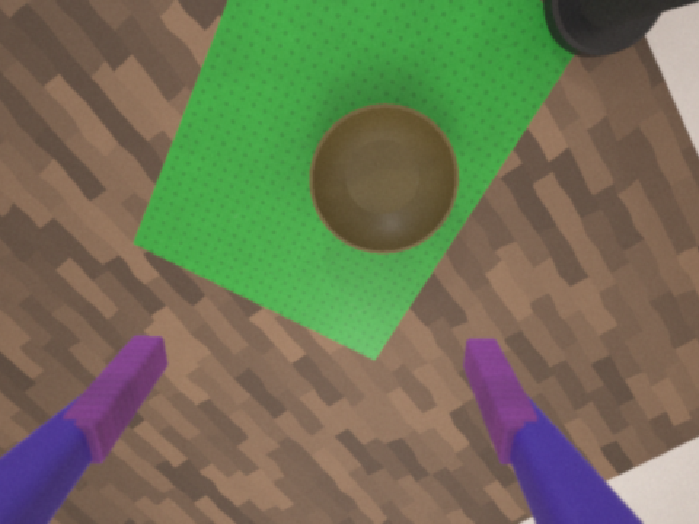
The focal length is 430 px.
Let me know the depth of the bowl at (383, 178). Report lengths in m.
Approx. 0.39 metres
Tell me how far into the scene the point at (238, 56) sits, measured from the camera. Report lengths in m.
Approx. 0.37 metres
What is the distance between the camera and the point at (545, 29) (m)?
Approx. 0.35 metres
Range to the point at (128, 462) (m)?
Approx. 0.52 metres
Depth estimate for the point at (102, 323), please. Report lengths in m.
Approx. 0.46 metres
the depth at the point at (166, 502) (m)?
Approx. 0.54 metres
